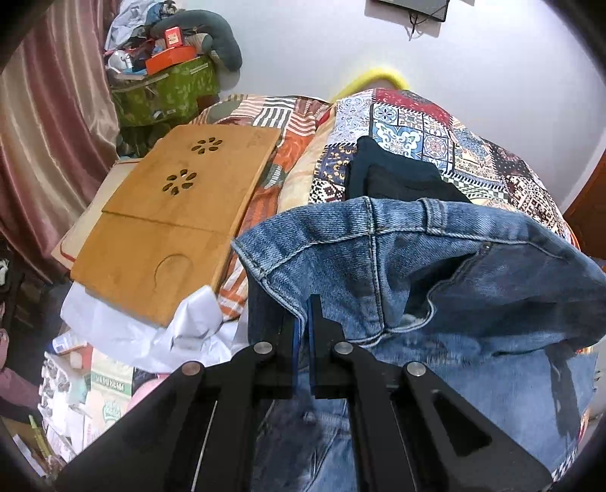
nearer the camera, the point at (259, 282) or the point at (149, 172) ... The point at (259, 282)
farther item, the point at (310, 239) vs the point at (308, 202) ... The point at (308, 202)
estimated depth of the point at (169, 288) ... 0.295 m
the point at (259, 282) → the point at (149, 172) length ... 0.498 m
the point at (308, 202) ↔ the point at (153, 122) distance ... 1.218 m
